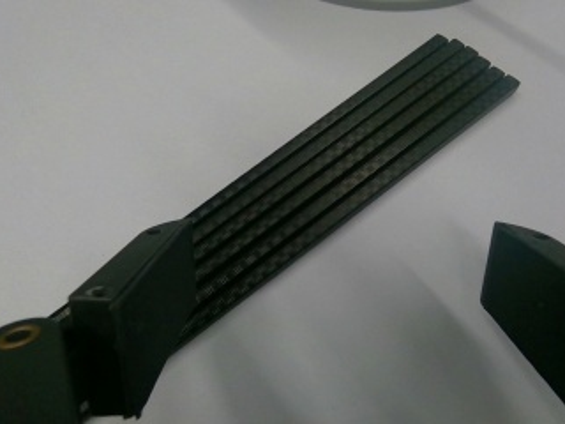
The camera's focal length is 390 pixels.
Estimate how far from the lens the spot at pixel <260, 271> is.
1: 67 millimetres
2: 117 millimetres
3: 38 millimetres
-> 2
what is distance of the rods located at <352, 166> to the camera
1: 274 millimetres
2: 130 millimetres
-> 2
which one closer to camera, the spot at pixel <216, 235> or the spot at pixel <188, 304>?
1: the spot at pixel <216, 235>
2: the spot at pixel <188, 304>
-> 2
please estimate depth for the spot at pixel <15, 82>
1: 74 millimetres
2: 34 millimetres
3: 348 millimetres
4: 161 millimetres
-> 4
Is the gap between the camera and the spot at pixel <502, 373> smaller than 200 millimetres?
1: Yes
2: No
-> 1
